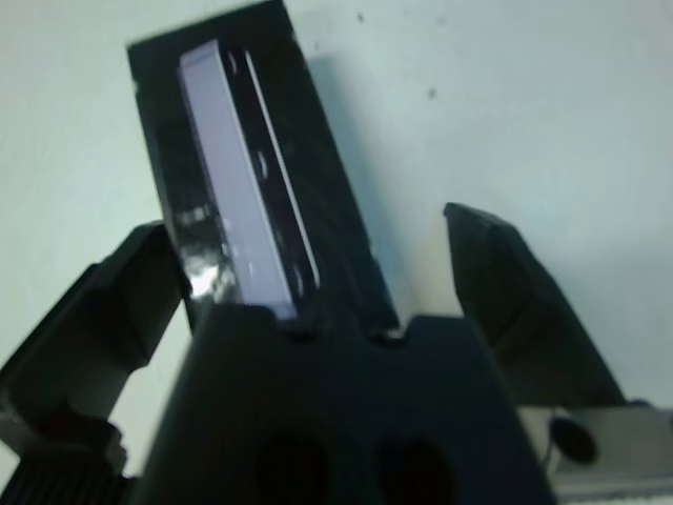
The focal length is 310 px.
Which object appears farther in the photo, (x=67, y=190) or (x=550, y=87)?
(x=67, y=190)

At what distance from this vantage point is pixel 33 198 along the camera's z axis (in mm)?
146

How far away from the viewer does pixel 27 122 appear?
14.8 cm

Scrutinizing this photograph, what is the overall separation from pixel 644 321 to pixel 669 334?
1.0 centimetres

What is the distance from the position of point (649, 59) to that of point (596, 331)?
0.342 feet

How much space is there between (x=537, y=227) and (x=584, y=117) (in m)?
0.044

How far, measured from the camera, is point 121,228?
0.138 meters

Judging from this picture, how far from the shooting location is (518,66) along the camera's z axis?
0.382 ft

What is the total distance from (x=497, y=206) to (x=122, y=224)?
156mm

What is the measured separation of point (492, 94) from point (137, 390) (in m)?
0.191

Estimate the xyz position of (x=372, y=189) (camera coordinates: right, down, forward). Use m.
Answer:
(0.021, -0.026, 0.123)

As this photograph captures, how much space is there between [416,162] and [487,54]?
49 millimetres

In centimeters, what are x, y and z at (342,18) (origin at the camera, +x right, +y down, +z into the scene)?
(0.9, -9.7, 12.7)

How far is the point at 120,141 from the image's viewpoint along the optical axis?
14.0 cm

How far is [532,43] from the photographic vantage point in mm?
116

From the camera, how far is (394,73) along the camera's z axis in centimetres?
12.3

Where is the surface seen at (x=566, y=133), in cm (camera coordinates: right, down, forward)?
(9.1, -4.5, 11.3)

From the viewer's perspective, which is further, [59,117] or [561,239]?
[59,117]

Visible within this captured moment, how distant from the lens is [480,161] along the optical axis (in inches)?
4.62

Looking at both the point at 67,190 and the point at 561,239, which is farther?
the point at 67,190

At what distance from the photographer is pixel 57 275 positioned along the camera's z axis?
143mm
